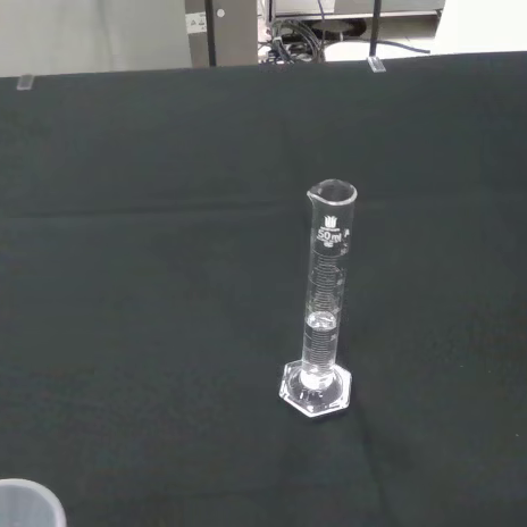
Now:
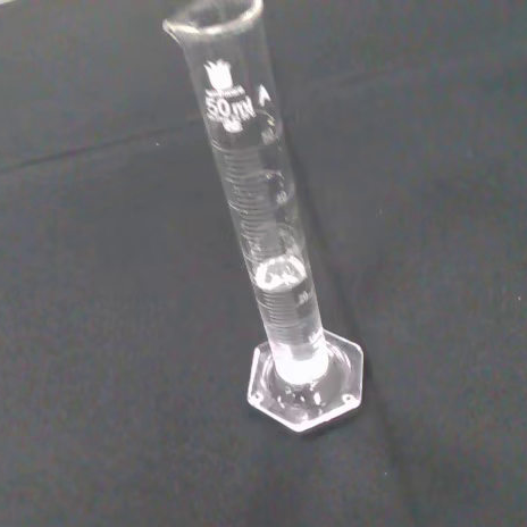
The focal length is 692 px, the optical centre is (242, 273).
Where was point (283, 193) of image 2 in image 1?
[340, 280]
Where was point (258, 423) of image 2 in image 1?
[285, 408]
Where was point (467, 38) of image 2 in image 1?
[436, 182]
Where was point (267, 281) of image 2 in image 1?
[313, 323]
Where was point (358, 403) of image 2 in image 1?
[345, 407]
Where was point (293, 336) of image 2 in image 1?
[321, 358]
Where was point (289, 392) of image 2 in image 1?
[306, 393]
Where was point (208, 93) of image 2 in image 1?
[321, 228]
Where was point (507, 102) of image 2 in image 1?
[456, 234]
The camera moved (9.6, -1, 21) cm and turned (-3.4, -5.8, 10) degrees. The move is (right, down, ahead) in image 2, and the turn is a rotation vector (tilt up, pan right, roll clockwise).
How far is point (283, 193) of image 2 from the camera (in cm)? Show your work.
Match in image 1: (340, 280)
Lens distortion: small
Without the rotation = (340, 280) rotated by (3.4, 5.8, -10) degrees = (409, 215)
Disparity in x = 409 - 283 = 126 px
Pixels from centre = 409 - 242 = 167 px
Depth = (focal length × move right - pixels from centre × move ahead) / disparity = (692 × 9.6 - 167 × 21) / 126 = (6643.2 - 3507) / 126 = 3136.2 / 126 = 24.9 cm
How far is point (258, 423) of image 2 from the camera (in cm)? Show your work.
Match in image 1: (285, 408)
Lens distortion: small
Without the rotation = (285, 408) rotated by (3.4, 5.8, -10) degrees = (374, 352)
Disparity in x = 374 - 258 = 116 px
Pixels from centre = 374 - 242 = 132 px
Depth = (focal length × move right - pixels from centre × move ahead) / disparity = (692 × 9.6 - 132 × 21) / 116 = (6643.2 - 2772) / 116 = 3871.2 / 116 = 33.4 cm
